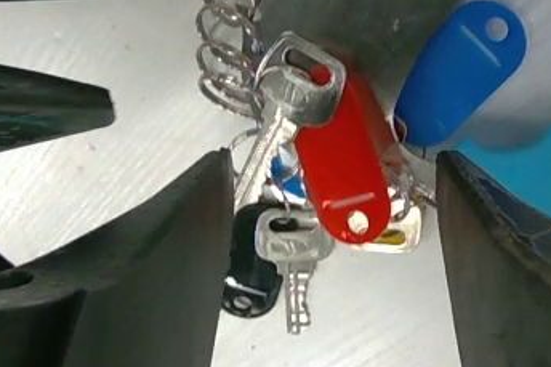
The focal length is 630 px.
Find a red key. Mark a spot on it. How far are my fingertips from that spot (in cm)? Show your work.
Where the fingertips would meet: at (334, 162), depth: about 14.9 cm
Red key: at (340, 153), depth: about 16.6 cm
Forward = object depth - fingertip depth = 16.6 - 14.9 = 1.7 cm
Right of the fingertips: about 0.1 cm
Down from the fingertips: about -0.1 cm
Distance = sqrt(forward^2 + right^2 + down^2) = sqrt(1.7^2 + 0.1^2 + (-0.1)^2) = 1.7 cm
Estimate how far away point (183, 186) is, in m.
0.117
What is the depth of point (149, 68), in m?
0.192
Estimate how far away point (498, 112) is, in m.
0.176
